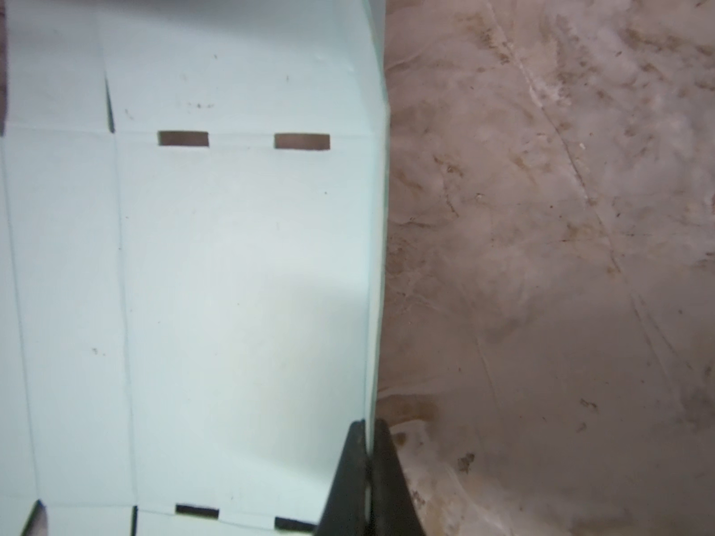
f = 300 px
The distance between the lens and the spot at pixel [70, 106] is 11.1 centimeters.
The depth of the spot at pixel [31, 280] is 11.9 centimeters.
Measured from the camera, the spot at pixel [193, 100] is 11.0 centimeters away.
